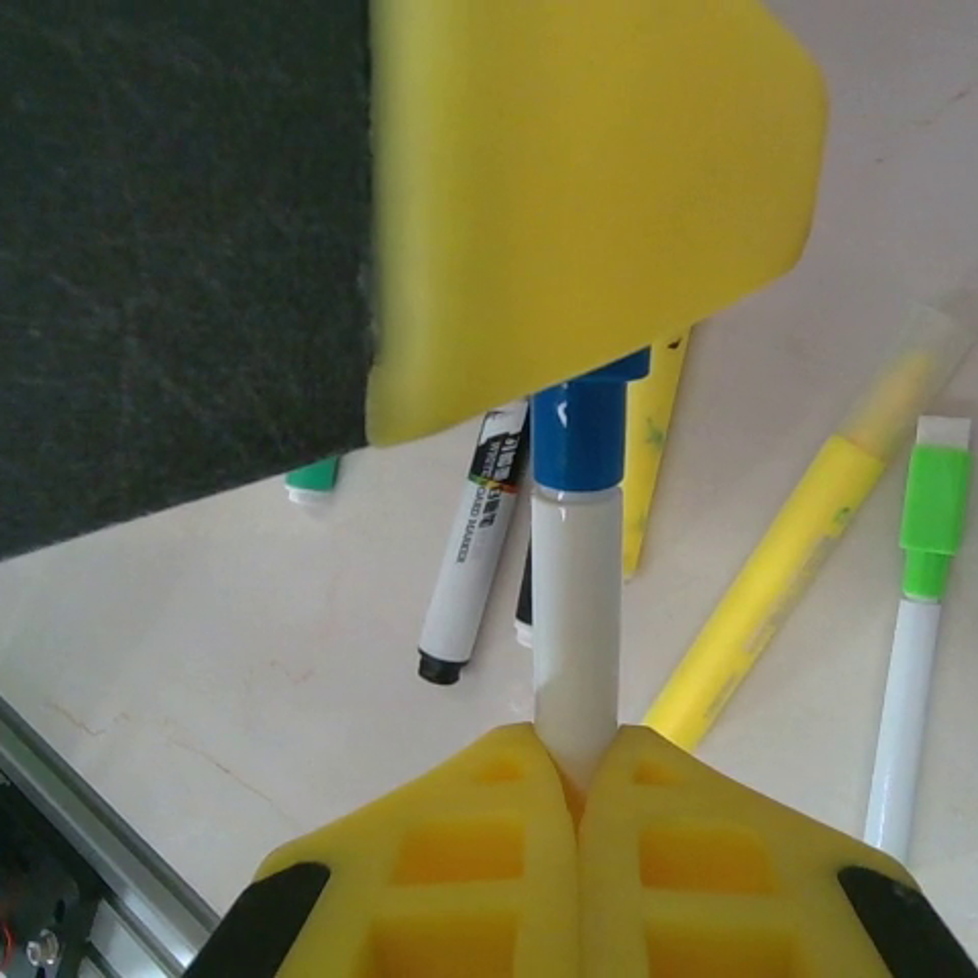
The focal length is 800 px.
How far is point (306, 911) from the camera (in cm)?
5.7
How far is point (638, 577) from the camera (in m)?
0.23
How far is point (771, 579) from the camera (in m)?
0.20
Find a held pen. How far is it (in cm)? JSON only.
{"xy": [575, 634], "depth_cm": 8.2}
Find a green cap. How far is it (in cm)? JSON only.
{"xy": [936, 500], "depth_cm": 18.2}
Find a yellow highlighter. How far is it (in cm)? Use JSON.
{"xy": [769, 581], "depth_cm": 19.8}
